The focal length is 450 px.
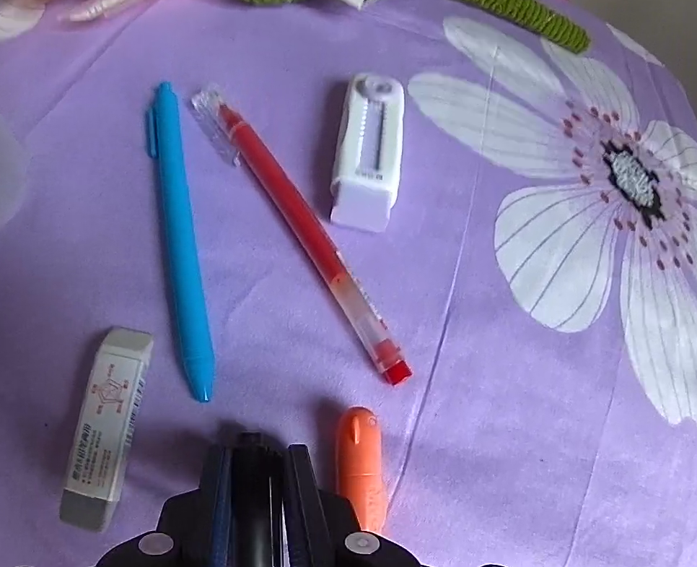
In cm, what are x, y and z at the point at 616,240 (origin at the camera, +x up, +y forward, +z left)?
(2.5, 19.1, -13.3)

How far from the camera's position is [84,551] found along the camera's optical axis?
10.1 cm

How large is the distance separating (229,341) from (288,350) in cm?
1.9

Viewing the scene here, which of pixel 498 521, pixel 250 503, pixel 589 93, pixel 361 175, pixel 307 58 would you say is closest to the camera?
pixel 250 503

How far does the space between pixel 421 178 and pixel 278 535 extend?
0.468 ft

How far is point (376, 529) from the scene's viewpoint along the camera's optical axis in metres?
0.12

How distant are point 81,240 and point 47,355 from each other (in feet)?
0.15

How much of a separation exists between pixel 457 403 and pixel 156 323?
0.343ft

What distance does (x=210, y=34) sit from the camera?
0.671ft

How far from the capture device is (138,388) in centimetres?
12.1

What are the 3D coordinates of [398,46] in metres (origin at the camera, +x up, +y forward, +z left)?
(0.129, 0.219, -0.033)

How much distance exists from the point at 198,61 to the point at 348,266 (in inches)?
5.32

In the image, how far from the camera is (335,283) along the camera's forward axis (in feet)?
0.48

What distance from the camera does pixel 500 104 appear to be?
21.3 cm

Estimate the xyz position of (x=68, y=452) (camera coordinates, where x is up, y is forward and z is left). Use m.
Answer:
(-0.053, 0.113, 0.088)

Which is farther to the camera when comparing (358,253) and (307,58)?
(307,58)

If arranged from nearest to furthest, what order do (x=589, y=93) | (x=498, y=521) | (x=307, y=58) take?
1. (x=498, y=521)
2. (x=307, y=58)
3. (x=589, y=93)

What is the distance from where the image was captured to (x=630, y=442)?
14.9cm

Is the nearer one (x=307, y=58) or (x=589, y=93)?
(x=307, y=58)

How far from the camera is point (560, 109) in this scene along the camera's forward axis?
223 mm

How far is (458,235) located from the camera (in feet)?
0.56

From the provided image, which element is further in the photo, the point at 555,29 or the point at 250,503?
the point at 555,29

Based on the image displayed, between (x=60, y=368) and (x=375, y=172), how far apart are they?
0.13m
